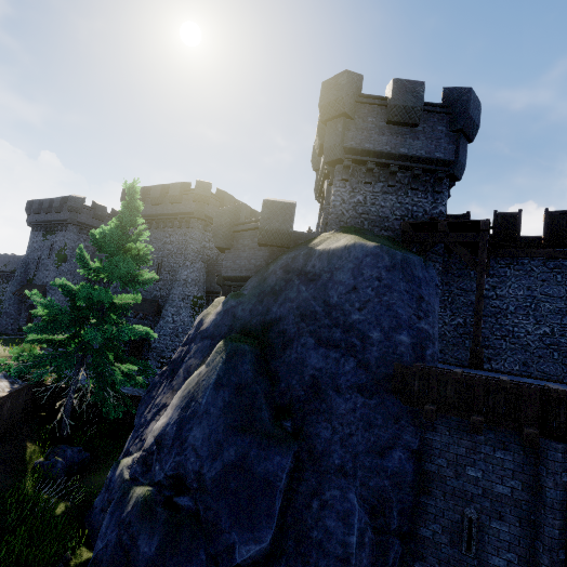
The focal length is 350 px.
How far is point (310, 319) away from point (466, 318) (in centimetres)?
816

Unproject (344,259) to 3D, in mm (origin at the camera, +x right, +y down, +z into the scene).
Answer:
(2043, -826, 11576)

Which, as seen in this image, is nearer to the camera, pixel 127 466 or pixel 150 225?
pixel 127 466

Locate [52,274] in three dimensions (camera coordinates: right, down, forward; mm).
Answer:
(-26988, -1115, 40420)

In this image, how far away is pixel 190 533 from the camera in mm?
7775

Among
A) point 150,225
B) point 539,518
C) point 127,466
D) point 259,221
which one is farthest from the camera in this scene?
point 150,225

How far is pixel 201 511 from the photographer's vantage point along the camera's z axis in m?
7.96

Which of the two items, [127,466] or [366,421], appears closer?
[366,421]

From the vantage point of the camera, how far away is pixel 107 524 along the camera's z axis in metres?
8.84

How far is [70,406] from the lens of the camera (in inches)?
545

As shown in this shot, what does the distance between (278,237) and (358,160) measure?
4848 millimetres

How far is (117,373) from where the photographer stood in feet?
43.1

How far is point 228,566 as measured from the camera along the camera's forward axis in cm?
746

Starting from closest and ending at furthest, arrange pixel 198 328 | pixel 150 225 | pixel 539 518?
pixel 539 518 < pixel 198 328 < pixel 150 225

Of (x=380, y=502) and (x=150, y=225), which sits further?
(x=150, y=225)

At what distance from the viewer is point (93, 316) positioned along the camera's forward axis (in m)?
14.8

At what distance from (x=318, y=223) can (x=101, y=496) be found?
1469 centimetres

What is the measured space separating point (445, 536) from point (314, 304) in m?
6.63

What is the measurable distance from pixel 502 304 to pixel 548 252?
2620mm

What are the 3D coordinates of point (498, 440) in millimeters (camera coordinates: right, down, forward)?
(4944, 3617, 8023)

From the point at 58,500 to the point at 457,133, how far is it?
1990 centimetres

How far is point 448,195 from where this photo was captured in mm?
15192

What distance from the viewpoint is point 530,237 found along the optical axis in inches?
592
